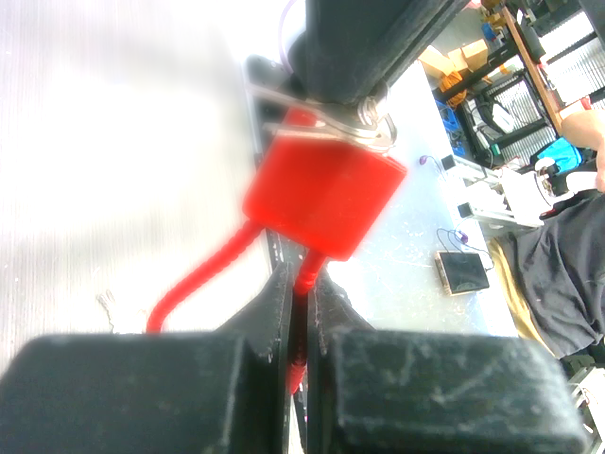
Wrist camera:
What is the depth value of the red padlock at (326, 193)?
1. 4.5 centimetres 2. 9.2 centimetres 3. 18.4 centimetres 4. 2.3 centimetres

2

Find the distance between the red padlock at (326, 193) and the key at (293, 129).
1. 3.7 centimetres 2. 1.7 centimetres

2

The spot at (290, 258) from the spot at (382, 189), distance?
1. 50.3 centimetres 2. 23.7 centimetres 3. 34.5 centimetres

3

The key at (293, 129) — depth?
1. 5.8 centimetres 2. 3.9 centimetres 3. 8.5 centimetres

3

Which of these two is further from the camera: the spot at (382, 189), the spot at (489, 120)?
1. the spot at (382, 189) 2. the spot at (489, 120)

2

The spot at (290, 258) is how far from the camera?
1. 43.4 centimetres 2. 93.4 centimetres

1

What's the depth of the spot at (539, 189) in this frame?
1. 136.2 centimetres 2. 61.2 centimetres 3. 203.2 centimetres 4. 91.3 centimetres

4

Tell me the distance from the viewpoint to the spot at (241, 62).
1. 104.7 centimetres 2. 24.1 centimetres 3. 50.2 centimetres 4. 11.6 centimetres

3

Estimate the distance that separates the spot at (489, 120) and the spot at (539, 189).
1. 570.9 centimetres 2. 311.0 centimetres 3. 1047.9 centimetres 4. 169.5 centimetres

2

